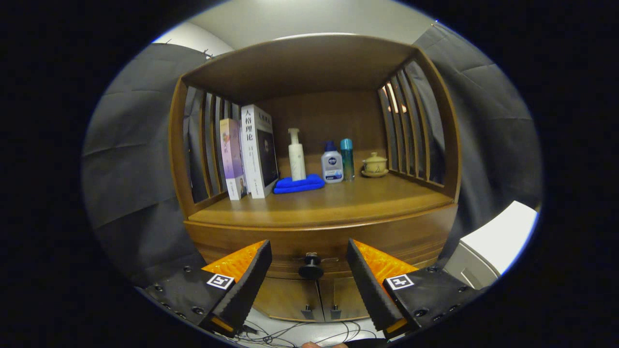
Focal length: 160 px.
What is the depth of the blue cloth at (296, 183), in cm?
42.1
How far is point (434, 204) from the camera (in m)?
0.215
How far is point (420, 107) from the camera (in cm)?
26.9
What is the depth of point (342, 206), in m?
0.278
